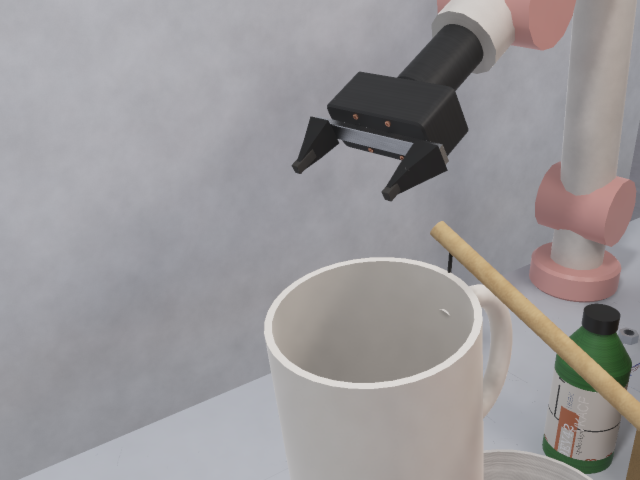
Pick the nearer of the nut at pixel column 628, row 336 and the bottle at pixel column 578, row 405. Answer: the bottle
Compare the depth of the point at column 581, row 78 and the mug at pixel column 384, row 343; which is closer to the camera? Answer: the mug at pixel column 384, row 343
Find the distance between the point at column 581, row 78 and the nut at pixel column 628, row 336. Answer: 29.2 centimetres
